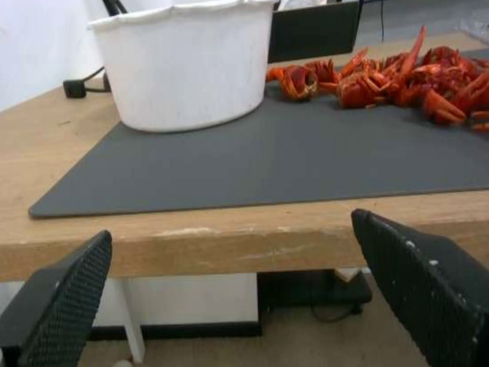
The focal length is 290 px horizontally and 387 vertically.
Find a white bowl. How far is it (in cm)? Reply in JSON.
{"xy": [188, 65], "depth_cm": 27.6}
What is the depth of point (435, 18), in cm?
236.4
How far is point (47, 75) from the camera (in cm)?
80.5
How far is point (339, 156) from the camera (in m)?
0.216
